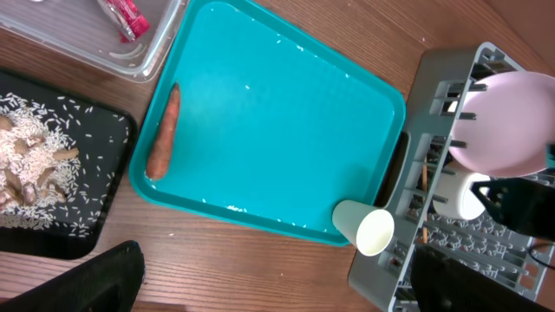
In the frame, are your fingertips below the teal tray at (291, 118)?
Yes.
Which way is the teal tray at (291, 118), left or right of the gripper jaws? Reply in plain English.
Confirmed: right.
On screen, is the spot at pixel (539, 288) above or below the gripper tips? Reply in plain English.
The spot at pixel (539, 288) appears below the gripper tips in the image.
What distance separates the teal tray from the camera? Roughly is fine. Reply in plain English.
It's 18 inches away.
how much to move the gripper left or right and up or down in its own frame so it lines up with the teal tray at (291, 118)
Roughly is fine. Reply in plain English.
Shift 1 inch to the right and 3 inches down.
